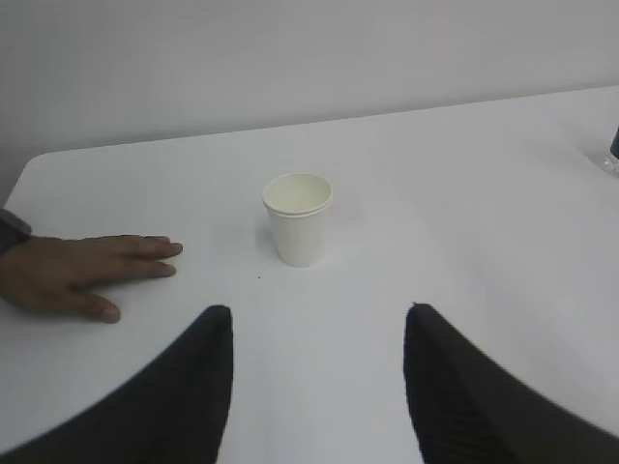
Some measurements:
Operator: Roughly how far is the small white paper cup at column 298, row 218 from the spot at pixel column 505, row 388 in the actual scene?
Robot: about 404 mm
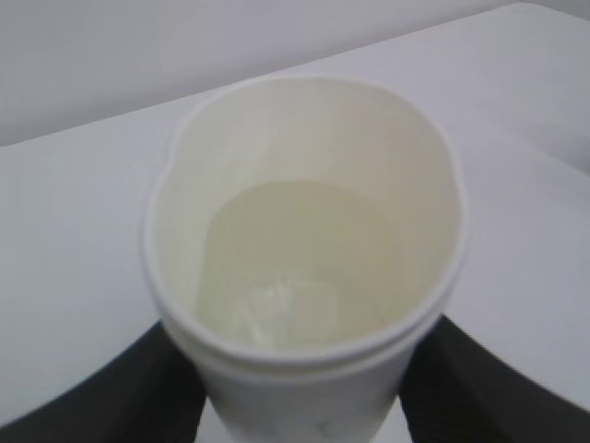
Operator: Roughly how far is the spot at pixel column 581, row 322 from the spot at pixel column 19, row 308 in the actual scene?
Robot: about 298 mm
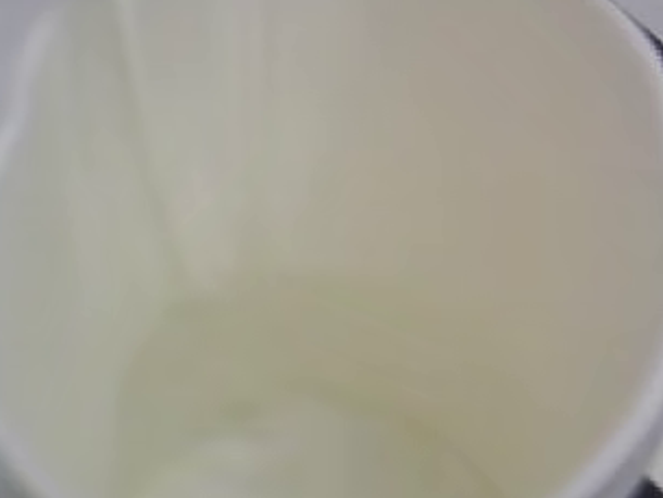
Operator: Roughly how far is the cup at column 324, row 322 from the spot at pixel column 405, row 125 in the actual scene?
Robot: about 35 mm
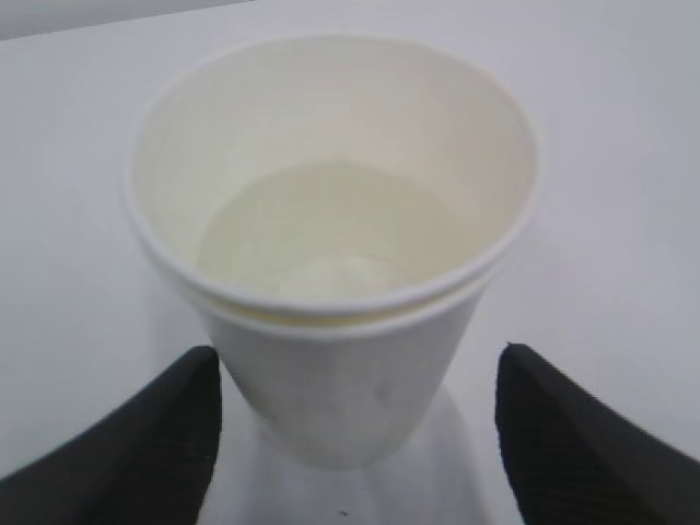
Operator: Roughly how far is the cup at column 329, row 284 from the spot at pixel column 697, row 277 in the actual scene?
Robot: about 126 mm
